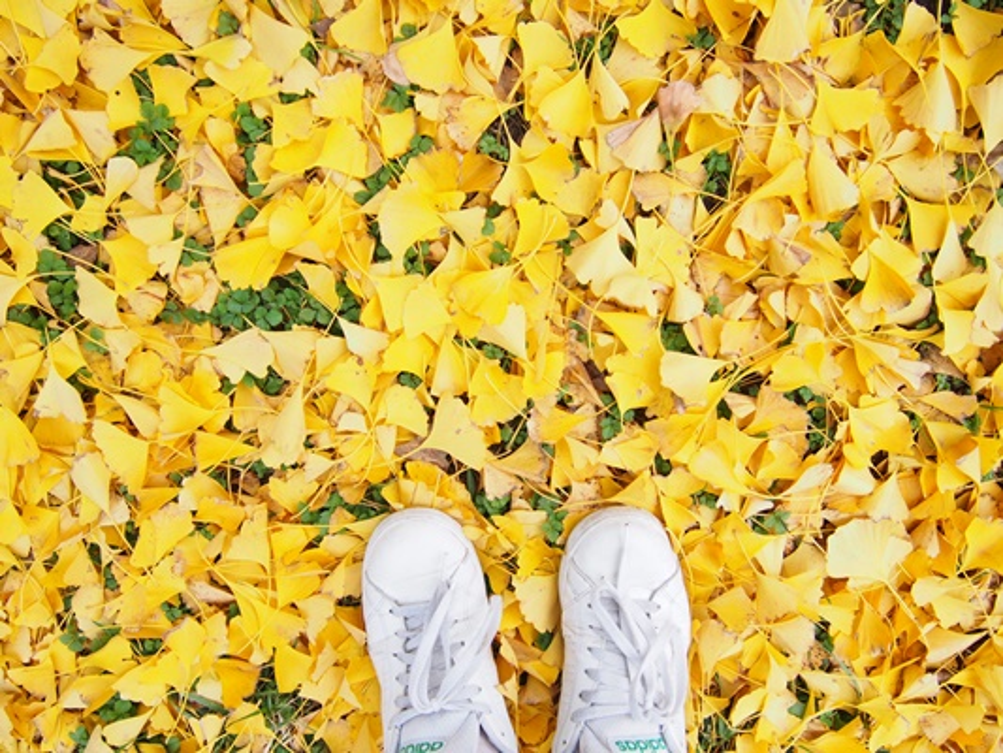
> Distance of the yellow ginkgo leaf at (866, 552) from the lens? (in cm) Roughly is fine.
96
> How far is point (618, 85) from where the picture was taken? (in cm) Roughly is fine.
92
> What's the z-distance of point (578, 627) from the camera? (in cm) Roughly is fine.
96
> I want to know how far point (578, 627) is from the yellow ginkgo leaf at (866, 552). (in cm) Roughly is fine.
23
> Does point (736, 347) sit beyond the 58 centimeters mark from the camera?
yes
> What distance is point (748, 209) from the camera at? (in cm) Roughly is fine.
93
> Work out how far point (736, 347) is from point (748, 209). (in cm) Roughly is fine.
10
